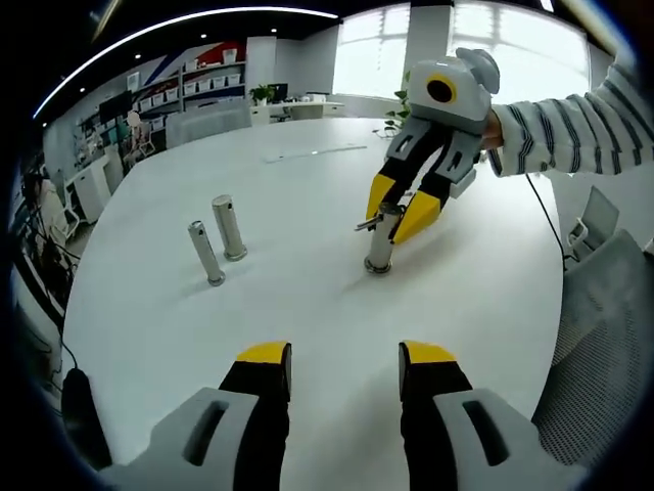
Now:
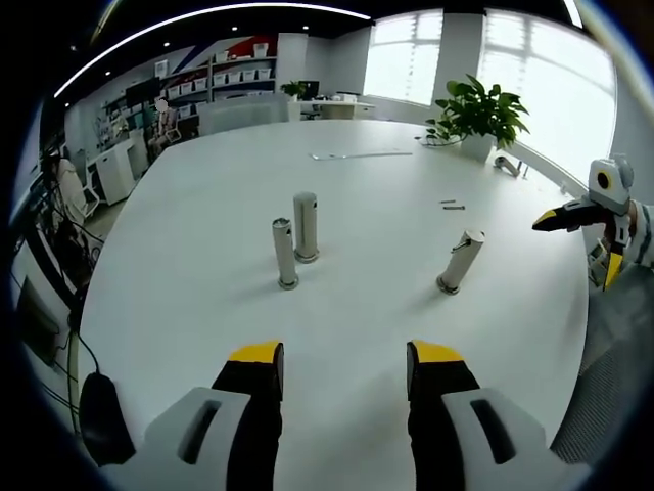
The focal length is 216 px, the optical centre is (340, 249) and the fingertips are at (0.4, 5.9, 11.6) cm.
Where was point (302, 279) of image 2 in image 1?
[230, 276]
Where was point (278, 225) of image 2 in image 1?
[194, 227]
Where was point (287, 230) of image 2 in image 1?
[199, 231]
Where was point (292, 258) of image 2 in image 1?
[214, 257]
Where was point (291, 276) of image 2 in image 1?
[216, 274]
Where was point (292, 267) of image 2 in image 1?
[216, 265]
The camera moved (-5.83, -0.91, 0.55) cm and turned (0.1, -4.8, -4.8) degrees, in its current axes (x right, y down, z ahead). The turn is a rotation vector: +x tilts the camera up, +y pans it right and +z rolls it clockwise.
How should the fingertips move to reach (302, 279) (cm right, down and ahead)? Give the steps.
Match in image 1: (230, 276)
Lens distortion: too large to triangulate
Depth by eye ≈ 19.1 cm
Right of the camera = (x − centre x) × depth / focal length = (302 − 340) × 19.1 / 216 = -3.4 cm
Down from the camera = (y − centre y) × depth / focal length = (279 − 249) × 19.1 / 216 = 2.7 cm
From the fingertips = (right, down, depth) − fingertips = (-3.4, 2.7, 19.1) − (0.4, 5.9, 11.6) = (-3.8, -3.2, 7.5) cm
Between the fingers? no
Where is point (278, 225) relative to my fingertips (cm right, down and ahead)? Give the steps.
Match in image 1: (194, 227)
Lens distortion: too large to triangulate
Depth by eye ≈ 14.3 cm
Right of the camera ≈ -4.3 cm
Down from the camera ≈ -1.6 cm
From the fingertips = (right, down, depth) − fingertips = (-4.3, -1.6, 14.3) − (0.4, 5.9, 11.6) = (-4.7, -7.5, 2.7) cm
Between the fingers? no
